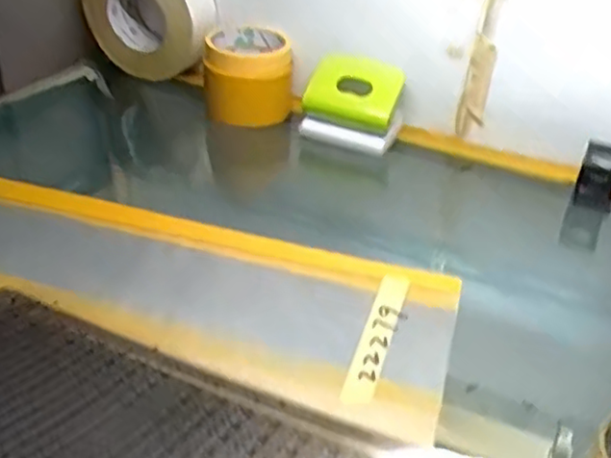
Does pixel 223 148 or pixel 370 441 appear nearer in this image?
pixel 370 441

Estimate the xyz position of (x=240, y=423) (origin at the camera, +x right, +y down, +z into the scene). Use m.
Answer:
(-0.034, 0.103, 0.359)

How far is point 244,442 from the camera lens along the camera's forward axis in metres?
0.348

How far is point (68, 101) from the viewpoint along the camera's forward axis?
2.856 ft

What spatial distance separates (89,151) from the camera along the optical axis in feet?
3.250

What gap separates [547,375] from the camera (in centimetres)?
84.5

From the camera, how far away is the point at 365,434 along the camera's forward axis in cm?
34.1

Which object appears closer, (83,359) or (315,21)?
(83,359)

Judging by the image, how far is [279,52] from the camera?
2.522 feet

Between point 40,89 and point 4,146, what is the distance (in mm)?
84

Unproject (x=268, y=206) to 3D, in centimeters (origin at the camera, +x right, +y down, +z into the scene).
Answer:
(-4.6, -2.9, 88.9)

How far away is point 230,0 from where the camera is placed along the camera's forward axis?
31.86 inches

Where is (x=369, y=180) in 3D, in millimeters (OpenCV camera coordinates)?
(77, -58, 815)

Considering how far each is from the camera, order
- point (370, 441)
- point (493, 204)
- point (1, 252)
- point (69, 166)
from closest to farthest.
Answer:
point (370, 441) < point (1, 252) < point (493, 204) < point (69, 166)

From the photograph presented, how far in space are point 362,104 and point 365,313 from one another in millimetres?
308

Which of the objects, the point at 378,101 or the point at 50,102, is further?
the point at 50,102

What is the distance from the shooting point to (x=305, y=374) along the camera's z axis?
0.467m

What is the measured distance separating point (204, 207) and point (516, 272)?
416mm

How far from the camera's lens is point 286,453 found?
337mm

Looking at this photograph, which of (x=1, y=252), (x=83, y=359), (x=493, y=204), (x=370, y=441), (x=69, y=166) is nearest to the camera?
(x=370, y=441)

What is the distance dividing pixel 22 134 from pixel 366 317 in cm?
53.4

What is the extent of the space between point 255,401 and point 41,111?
1.939 ft

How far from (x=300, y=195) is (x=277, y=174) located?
0.039m
